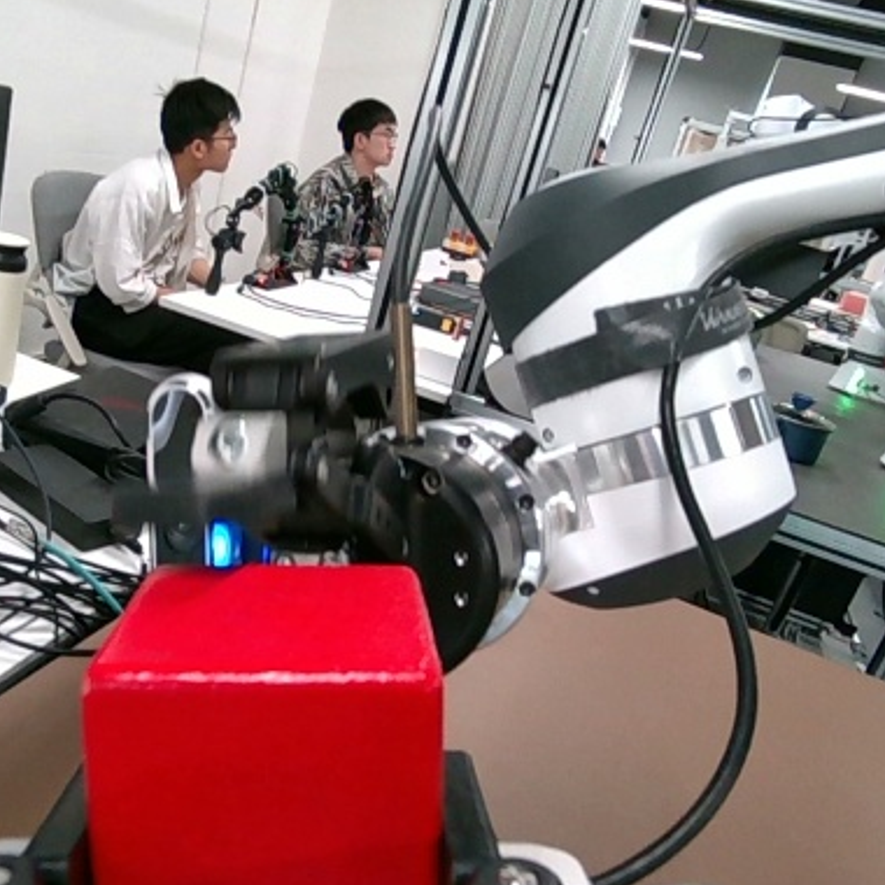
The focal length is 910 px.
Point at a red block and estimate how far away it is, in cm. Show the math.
Position in the image: (262, 702)
Edges: (87, 776), (441, 776)
Span in pixels = 441 − 87 = 354 px
True span ≈ 4.8 cm
Distance from the camera = focal length × true span / span in pixels = 910 × 4.8 / 354 = 12.3 cm
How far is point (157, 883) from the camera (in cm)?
12.4
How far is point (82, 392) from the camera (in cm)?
123.6
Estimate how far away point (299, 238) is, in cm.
280.8
